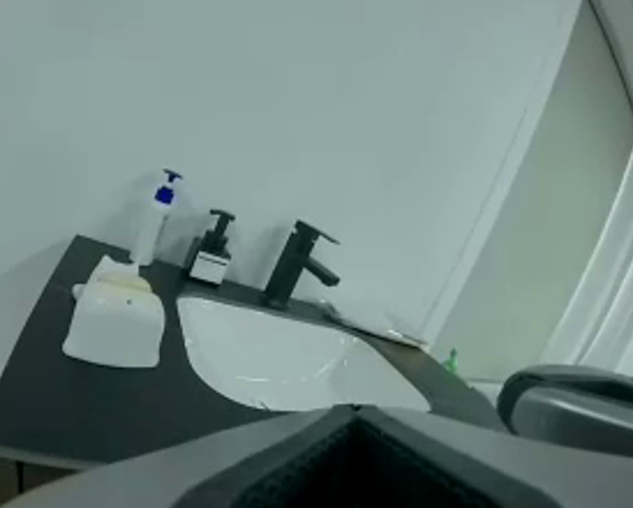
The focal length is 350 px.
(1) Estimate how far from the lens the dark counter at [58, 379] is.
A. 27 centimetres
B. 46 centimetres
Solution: A.
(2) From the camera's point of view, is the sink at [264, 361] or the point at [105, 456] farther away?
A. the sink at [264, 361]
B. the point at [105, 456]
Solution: A.
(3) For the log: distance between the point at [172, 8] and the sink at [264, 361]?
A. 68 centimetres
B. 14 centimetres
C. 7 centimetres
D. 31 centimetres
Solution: A.
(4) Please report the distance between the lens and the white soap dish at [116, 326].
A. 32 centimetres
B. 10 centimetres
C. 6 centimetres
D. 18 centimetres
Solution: A.
